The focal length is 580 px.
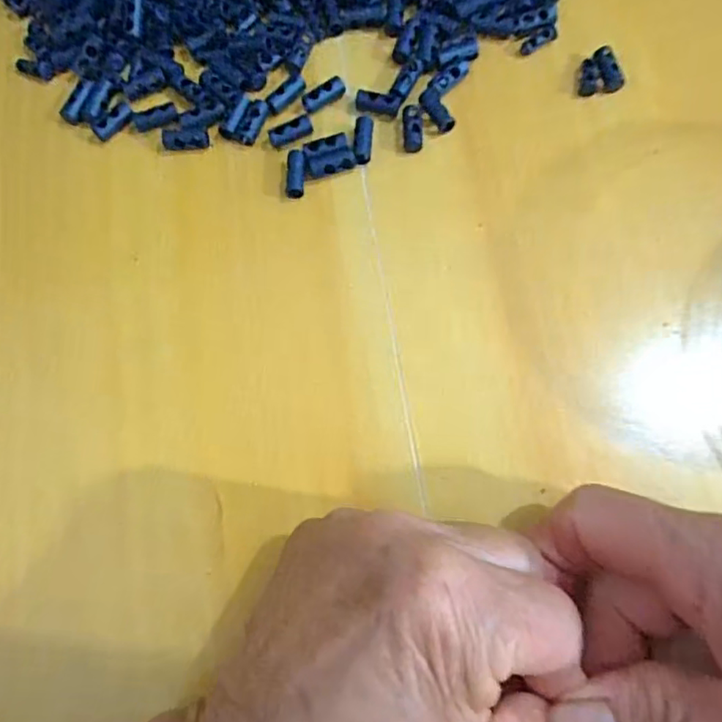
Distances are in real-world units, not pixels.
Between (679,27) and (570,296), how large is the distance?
0.137m

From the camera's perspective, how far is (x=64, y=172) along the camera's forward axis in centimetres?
24.2

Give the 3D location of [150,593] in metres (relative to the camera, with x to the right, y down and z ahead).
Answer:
(-0.071, 0.078, 0.195)

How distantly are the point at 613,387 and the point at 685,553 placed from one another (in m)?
0.077

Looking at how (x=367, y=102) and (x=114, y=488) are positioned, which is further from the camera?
(x=367, y=102)

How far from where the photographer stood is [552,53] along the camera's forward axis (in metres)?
0.247

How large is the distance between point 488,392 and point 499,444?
0.062 feet

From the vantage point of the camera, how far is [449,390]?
0.690 feet

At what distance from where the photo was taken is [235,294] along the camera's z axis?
221mm

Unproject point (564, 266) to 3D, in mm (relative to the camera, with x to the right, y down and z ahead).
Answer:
(78, -36, 222)

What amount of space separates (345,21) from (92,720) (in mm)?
282

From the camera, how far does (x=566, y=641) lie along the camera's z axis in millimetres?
145

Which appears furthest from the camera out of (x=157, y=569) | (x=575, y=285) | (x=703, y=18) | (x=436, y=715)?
(x=703, y=18)

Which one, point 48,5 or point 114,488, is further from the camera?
point 48,5

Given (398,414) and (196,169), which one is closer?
(398,414)

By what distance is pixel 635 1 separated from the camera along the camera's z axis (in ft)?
0.831

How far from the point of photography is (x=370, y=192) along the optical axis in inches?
9.18

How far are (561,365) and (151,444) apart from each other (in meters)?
0.152

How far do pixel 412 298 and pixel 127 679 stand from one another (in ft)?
0.529

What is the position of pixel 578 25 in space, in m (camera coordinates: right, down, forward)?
(0.093, -0.144, 0.249)

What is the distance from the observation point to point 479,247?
225 mm

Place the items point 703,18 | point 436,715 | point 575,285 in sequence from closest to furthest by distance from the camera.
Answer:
point 436,715 < point 575,285 < point 703,18

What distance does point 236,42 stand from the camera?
0.249 m
